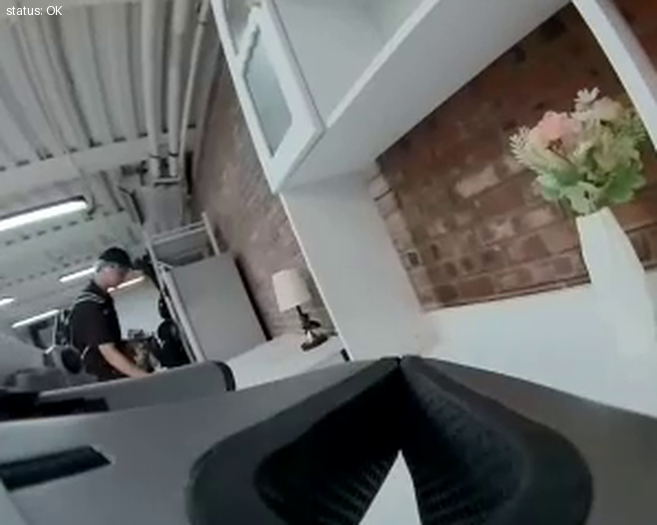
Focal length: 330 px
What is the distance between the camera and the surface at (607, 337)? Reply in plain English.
The z-distance from the camera to the surface at (607, 337) is 44.2 cm.
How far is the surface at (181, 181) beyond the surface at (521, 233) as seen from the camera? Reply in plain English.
The range offset of the surface at (181, 181) beyond the surface at (521, 233) is 303.2 cm.
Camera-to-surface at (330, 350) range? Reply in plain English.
The camera is separated from the surface at (330, 350) by 146.4 cm.
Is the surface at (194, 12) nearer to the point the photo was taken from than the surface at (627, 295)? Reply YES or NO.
NO
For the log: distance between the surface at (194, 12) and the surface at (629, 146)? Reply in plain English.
The straight-line distance between the surface at (194, 12) and the surface at (629, 146) is 210.7 cm.
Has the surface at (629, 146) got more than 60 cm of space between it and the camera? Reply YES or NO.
NO
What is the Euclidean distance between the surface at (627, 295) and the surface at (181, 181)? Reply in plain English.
In the real scene, the surface at (627, 295) and the surface at (181, 181) are separated by 401.8 cm, point to point.
